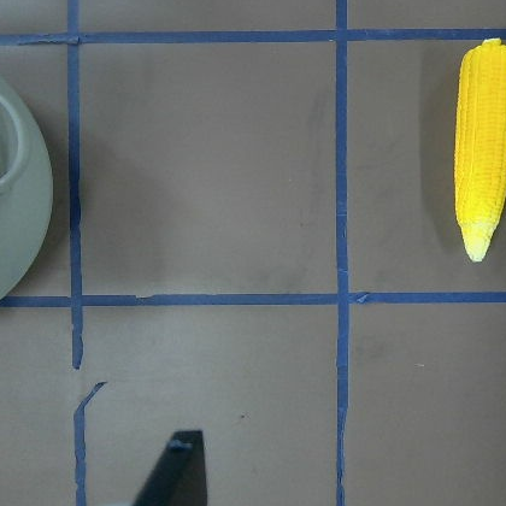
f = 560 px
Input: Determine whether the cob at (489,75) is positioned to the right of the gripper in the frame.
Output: Yes
